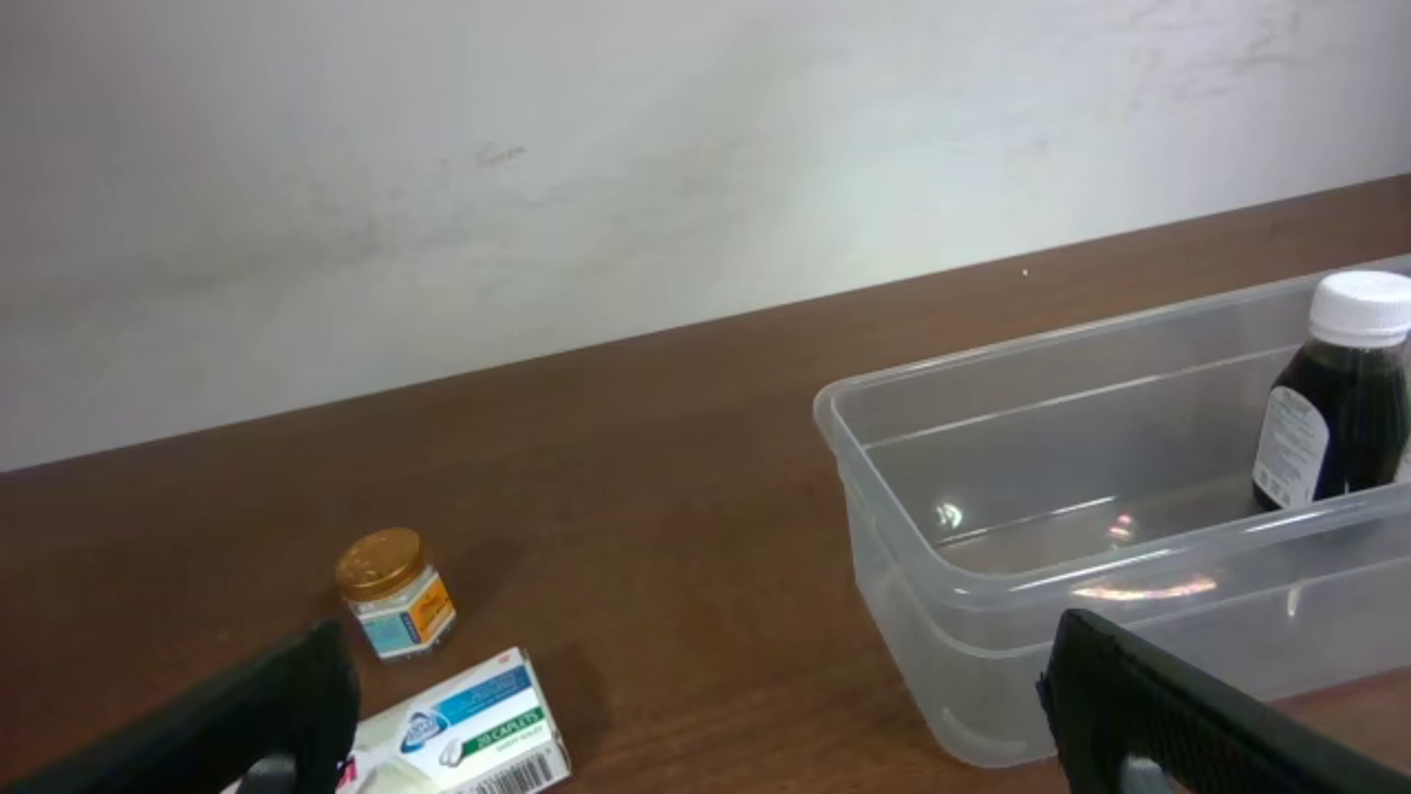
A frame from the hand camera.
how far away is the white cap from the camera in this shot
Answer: Relative to the camera, the white cap sits at a depth of 26.9 centimeters.
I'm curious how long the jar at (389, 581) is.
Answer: The overall length of the jar at (389, 581) works out to 5.9 centimeters.
